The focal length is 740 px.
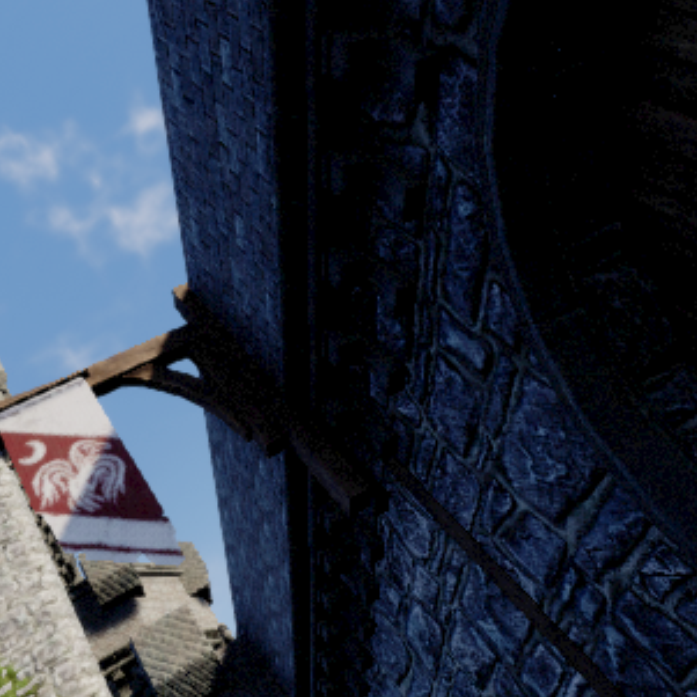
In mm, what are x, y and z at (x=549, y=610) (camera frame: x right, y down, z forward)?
(1661, 2217, 6905)

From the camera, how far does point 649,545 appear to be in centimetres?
551

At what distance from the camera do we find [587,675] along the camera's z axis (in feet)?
22.4

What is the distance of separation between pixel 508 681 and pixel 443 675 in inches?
59.3

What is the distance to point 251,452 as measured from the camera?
10495 mm

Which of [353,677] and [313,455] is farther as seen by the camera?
[353,677]

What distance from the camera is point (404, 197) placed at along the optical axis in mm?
5681

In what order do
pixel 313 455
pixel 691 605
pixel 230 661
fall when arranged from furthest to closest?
1. pixel 230 661
2. pixel 313 455
3. pixel 691 605

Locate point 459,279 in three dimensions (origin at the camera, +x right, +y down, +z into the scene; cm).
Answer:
(82, -56, 590)

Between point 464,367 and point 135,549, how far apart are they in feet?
11.4

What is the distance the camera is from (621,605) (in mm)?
6057

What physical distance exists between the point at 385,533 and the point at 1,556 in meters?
13.6

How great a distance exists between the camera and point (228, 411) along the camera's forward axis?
8.61 meters

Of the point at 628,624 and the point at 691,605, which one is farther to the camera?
the point at 628,624

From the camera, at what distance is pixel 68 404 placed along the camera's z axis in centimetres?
815

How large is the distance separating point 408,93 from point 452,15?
0.58 meters

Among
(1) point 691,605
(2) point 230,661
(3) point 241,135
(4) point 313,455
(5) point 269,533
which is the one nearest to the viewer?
(1) point 691,605

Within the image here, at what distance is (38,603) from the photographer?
17614mm

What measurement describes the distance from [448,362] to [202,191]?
3.50 metres

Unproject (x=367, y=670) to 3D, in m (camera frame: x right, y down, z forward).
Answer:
(0.18, 4.82, 11.80)

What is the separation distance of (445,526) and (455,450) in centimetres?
112

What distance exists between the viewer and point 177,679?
1494 centimetres

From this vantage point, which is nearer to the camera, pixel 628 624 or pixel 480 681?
pixel 628 624
